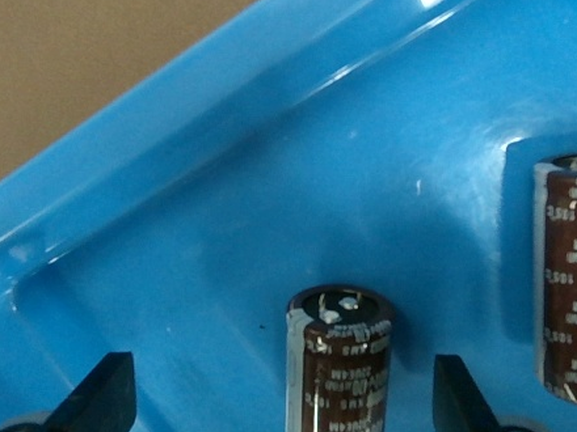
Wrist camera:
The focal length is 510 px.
> The surface at (139, 3) — depth?
5.7 in
> Range to the capacitors at (342, 377)?
5.3 in
> Camera-to-surface at (547, 279) range?
4.9 in
